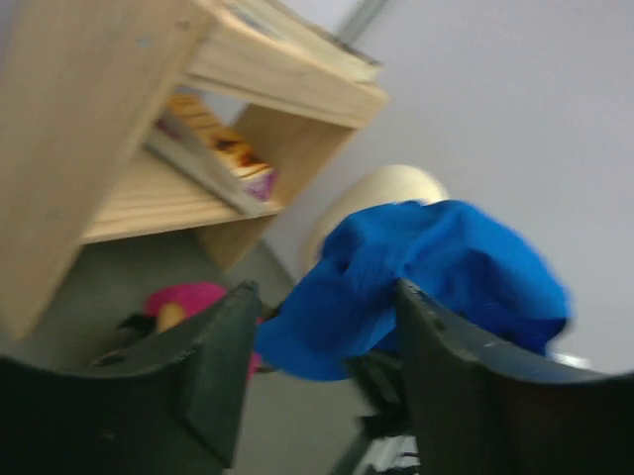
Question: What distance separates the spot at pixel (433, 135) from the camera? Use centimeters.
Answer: About 81.1 cm.

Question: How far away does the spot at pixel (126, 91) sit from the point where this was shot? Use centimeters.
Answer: About 32.3 cm.

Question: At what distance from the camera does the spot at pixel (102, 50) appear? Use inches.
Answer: About 13.0 in.

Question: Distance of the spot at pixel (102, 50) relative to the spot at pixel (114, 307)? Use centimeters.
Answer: About 41.3 cm.

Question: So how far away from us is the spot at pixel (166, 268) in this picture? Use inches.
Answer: About 28.7 in.

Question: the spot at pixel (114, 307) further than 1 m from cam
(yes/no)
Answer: No.

